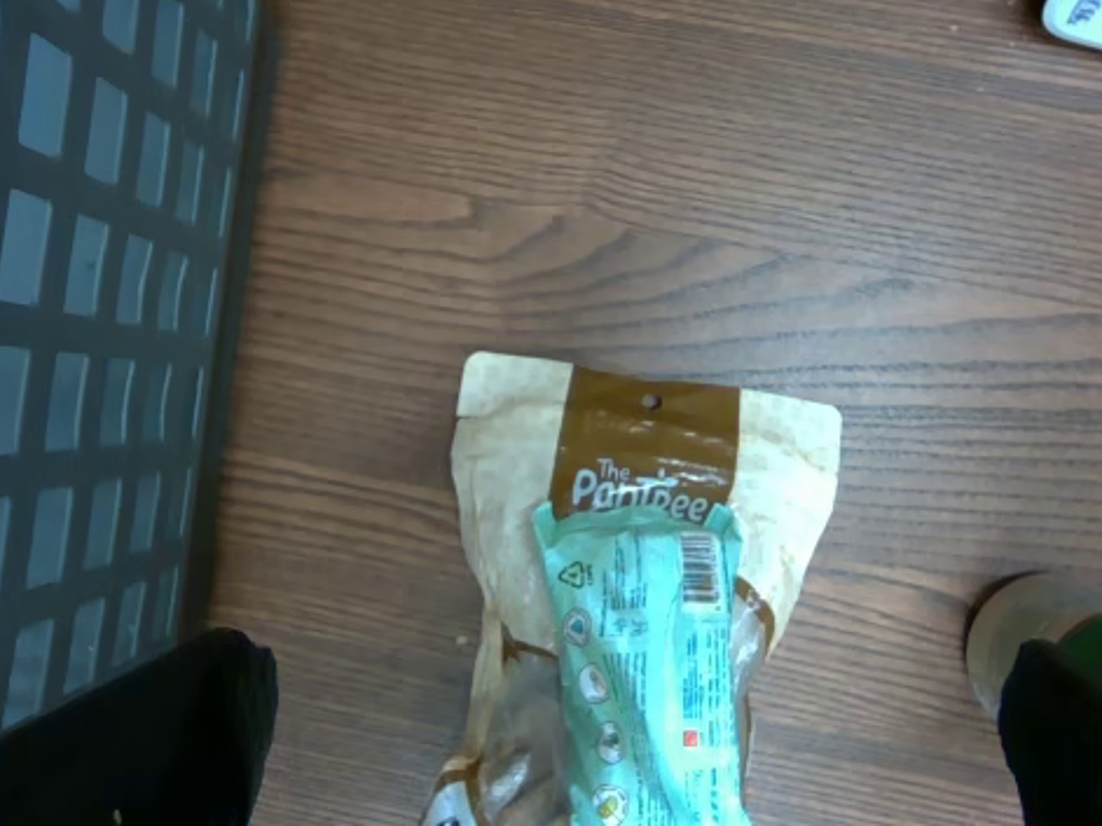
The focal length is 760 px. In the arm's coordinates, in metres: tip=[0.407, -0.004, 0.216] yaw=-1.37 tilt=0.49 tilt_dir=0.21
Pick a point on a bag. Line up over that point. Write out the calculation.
Bag: at (651, 452)
Going straight down, the gripper lands at: (629, 518)
Gap right in the picture ≈ 0.008 m
Gap up in the picture ≈ 0.023 m
Picture right, in the arm's axes = (cos(yaw), sin(yaw)) = (cos(-1.37), sin(-1.37)) = (0.199, -0.980)
Picture up, in the arm's axes = (-sin(yaw), cos(yaw)) = (0.980, 0.199)
Move = gap right · picture right + gap up · picture up = 0.008 · (0.199, -0.980) + 0.023 · (0.980, 0.199) = (0.024, -0.003) m
Goal = tip + move = (0.407, -0.004) + (0.024, -0.003) = (0.431, -0.007) m
Length of the move = √(0.024² + (-0.003)²) = 0.024 m
Lined up before the move (within 0.02 m)? 0.024 ≥ 0.02, so no
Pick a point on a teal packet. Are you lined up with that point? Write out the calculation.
Teal packet: at (639, 639)
Going straight down, the gripper lands at: (629, 518)
Gap right in the picture ≈ 0.004 m
Gap up in the picture ≈ -0.041 m
Picture right, in the arm's axes = (cos(yaw), sin(yaw)) = (cos(-1.37), sin(-1.37)) = (0.199, -0.980)
Picture up, in the arm's axes = (-sin(yaw), cos(yaw)) = (0.980, 0.199)
Move = gap right · picture right + gap up · picture up = 0.004 · (0.199, -0.980) + (-0.041) · (0.980, 0.199) = (-0.039, -0.012) m
Goal = tip + move = (0.407, -0.004) + (-0.039, -0.012) = (0.368, -0.016) m
Length of the move = √((-0.039)² + (-0.012)²) = 0.041 m
Lined up (within 0.02 m)? 0.041 ≥ 0.02, so no
